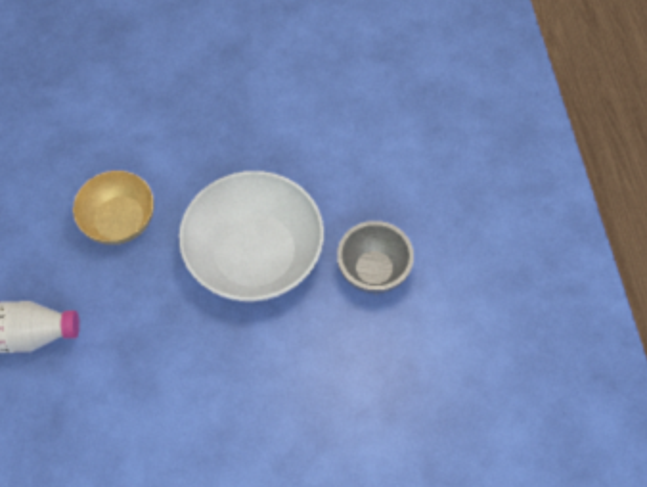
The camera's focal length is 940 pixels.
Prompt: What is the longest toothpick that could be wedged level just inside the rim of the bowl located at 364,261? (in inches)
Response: 3

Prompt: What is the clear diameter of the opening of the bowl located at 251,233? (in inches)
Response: 6

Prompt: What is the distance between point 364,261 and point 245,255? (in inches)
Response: 5

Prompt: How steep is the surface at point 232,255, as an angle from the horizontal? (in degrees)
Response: 0

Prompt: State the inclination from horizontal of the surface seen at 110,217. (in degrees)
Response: 0

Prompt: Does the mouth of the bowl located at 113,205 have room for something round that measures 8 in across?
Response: no

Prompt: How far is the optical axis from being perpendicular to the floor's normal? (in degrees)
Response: 64

